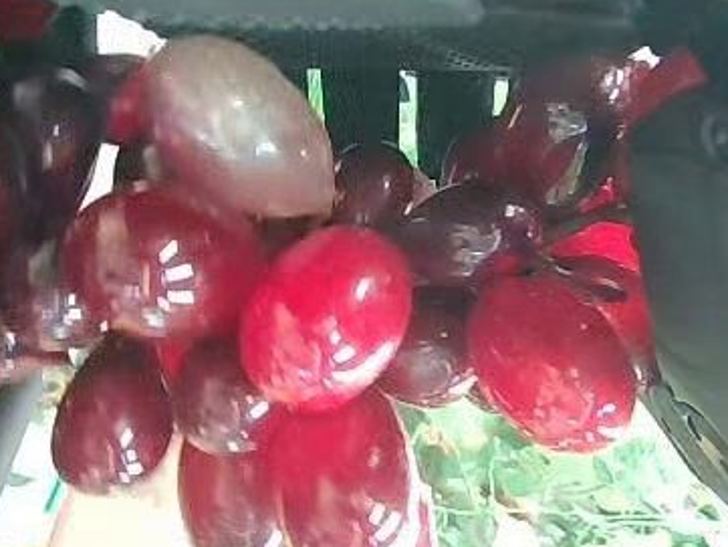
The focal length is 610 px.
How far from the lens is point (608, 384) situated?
79mm

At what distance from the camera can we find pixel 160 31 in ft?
0.237

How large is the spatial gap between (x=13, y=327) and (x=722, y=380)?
91 mm

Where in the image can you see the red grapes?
[325,311]

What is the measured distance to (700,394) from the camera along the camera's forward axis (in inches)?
2.73

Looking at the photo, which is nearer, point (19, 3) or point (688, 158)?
point (688, 158)

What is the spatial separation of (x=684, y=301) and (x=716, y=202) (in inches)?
0.53

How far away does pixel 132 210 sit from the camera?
7.6 cm

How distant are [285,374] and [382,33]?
1.63 inches

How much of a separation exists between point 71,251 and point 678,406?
0.080 metres

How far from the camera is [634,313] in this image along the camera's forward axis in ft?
0.274

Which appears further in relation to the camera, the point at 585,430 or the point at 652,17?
the point at 585,430

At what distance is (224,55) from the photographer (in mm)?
76

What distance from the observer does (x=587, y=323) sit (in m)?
0.082

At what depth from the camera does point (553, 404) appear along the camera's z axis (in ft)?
0.263

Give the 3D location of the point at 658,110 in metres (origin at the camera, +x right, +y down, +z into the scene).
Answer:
(0.030, -0.017, 0.061)

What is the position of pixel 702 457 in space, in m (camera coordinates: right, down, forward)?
(0.042, 0.023, 0.075)
